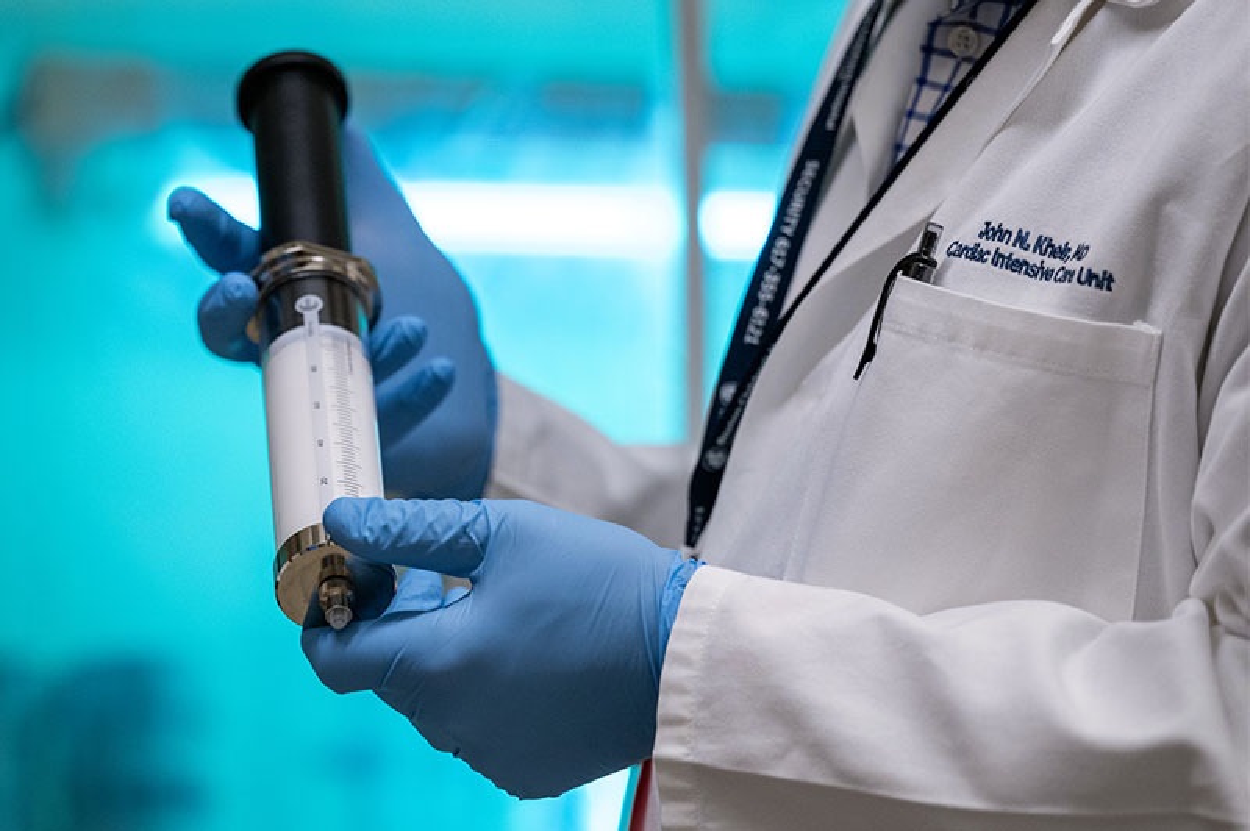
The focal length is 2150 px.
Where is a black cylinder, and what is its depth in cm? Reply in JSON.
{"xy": [297, 147], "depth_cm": 103.1}
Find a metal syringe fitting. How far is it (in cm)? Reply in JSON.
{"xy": [302, 271], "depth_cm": 99.2}
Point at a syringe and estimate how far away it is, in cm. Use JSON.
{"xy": [314, 338], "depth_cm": 95.9}
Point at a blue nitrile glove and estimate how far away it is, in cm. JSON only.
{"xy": [513, 636], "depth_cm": 90.5}
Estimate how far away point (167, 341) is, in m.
1.44
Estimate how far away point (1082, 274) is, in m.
0.95
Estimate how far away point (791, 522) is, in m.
1.03
